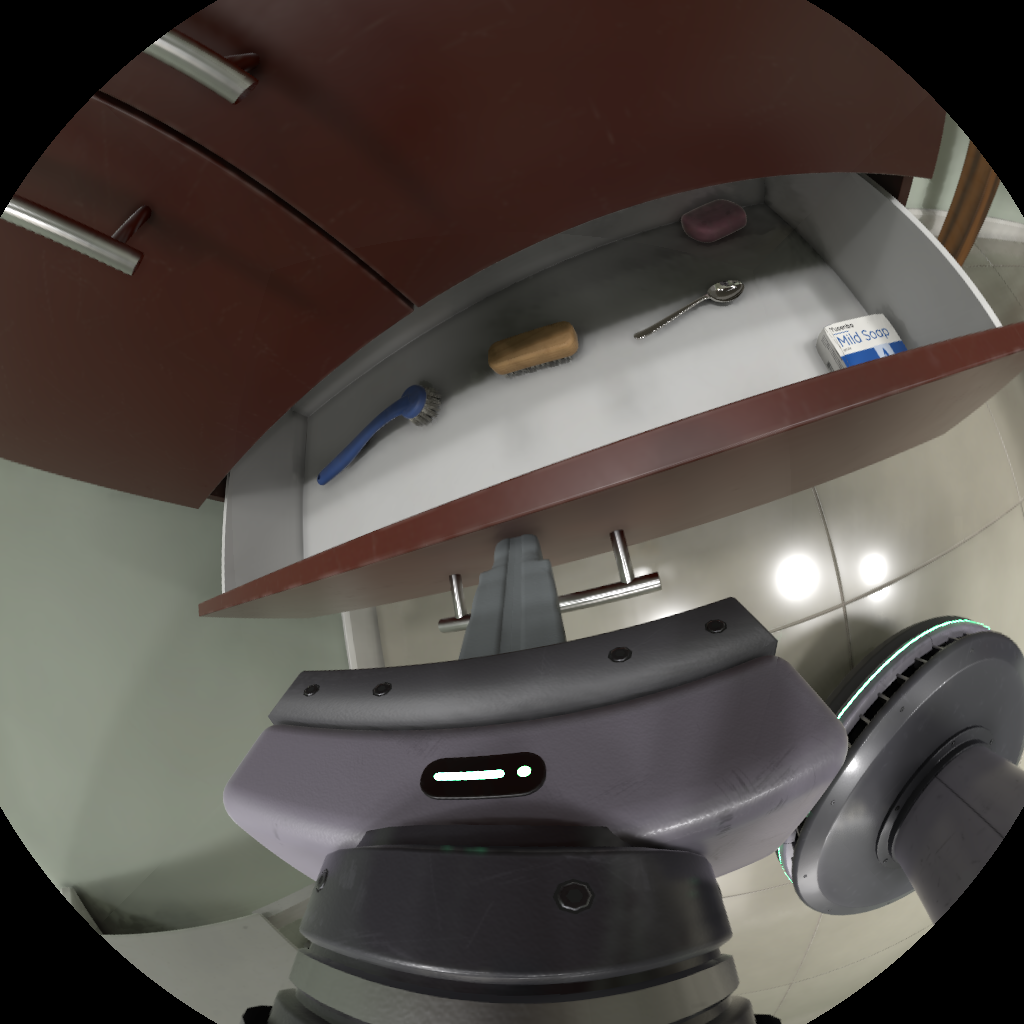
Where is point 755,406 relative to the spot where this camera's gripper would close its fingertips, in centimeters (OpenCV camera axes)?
(8.8, -6.4, -7.5)

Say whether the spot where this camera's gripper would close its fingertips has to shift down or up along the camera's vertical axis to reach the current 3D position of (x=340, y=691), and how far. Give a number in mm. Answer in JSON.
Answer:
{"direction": "down", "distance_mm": 17}

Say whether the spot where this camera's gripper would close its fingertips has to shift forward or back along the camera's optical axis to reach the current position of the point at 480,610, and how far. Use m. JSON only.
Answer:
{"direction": "back", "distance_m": 0.069}

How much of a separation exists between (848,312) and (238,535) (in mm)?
794

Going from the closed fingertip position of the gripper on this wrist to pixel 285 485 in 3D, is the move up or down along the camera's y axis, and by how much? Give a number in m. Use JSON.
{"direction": "up", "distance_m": 0.067}

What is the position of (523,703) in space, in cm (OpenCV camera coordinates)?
(0.2, 3.4, 5.7)

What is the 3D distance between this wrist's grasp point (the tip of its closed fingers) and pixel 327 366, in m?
0.201

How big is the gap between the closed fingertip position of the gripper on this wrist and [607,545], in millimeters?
117

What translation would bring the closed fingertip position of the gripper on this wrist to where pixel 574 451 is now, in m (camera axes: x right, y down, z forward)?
(0.053, -0.080, 0.140)

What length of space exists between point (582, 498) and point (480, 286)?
1.288 feet

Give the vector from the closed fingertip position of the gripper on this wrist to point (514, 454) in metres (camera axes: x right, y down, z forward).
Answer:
(-0.002, -0.081, 0.168)

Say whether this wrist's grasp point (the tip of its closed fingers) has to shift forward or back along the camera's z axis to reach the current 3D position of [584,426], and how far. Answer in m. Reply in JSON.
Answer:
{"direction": "forward", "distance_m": 0.140}

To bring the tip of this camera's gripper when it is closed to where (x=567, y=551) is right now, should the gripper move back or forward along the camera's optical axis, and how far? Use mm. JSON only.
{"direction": "forward", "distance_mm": 80}

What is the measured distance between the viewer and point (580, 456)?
139 mm

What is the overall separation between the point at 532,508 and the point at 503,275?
0.385 meters

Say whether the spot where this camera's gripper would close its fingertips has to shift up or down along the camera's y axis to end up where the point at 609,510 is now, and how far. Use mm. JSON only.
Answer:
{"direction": "up", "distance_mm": 25}

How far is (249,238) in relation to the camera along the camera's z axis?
0.365 feet

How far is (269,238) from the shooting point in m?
0.117

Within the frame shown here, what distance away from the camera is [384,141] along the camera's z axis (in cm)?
9.0

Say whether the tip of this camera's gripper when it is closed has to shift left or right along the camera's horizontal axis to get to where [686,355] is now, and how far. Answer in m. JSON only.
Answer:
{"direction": "right", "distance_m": 0.161}
